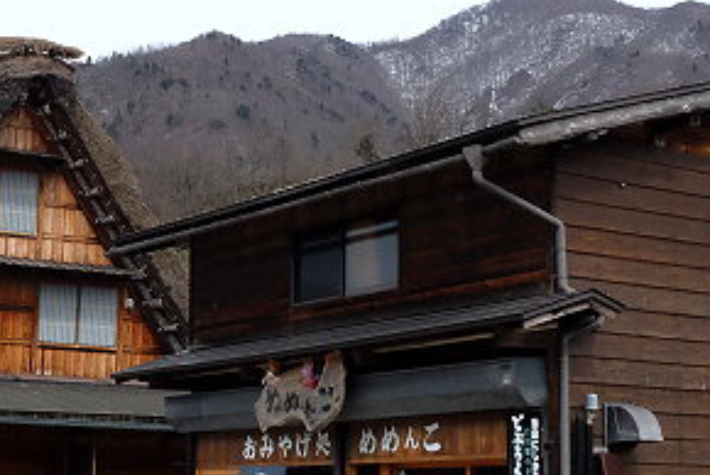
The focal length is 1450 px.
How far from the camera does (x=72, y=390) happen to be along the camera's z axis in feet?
91.9

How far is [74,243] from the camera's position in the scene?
29272 millimetres

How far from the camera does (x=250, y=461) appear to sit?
1724cm

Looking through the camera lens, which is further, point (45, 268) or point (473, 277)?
point (45, 268)

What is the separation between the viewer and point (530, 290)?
14007 millimetres

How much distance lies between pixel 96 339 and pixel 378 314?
14.7 m

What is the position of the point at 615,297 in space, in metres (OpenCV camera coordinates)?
(2.47, 0.58, 14.03)

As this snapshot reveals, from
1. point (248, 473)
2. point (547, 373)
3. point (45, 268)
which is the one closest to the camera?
point (547, 373)

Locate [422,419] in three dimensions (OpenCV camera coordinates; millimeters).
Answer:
(680, 1850, 14727)

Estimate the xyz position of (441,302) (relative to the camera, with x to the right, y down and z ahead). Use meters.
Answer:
(0.89, 0.67, 15.12)

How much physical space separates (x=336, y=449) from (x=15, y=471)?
41.7 ft

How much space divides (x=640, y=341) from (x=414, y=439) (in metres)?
2.44

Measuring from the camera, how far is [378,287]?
16199 mm

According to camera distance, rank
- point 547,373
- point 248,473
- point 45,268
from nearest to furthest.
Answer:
point 547,373
point 248,473
point 45,268

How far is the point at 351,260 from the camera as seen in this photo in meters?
16.7

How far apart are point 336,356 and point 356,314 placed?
108 cm

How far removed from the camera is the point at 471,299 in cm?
1470

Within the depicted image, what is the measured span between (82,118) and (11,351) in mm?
5104

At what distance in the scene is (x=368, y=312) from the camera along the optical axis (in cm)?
1613

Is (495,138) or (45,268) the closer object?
(495,138)

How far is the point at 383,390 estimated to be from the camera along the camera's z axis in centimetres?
1494

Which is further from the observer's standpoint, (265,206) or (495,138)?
(265,206)

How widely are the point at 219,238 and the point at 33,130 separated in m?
11.7
